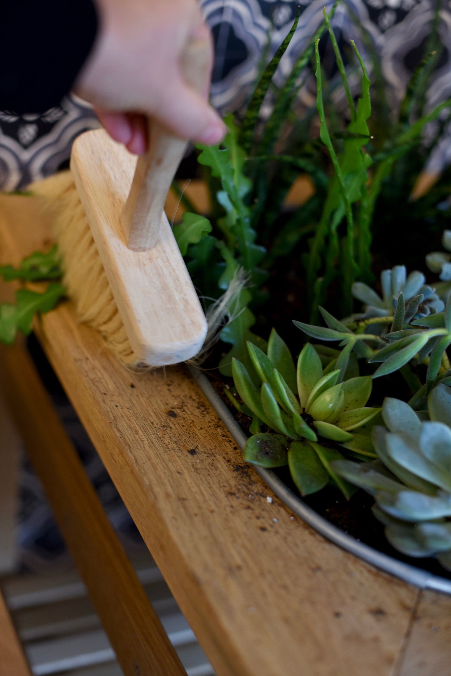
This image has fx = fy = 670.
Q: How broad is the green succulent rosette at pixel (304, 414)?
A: 8.1 cm.
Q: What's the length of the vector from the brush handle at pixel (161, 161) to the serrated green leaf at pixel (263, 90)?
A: 13.2 cm.
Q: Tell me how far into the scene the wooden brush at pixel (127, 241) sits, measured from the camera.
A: 36.4 cm.
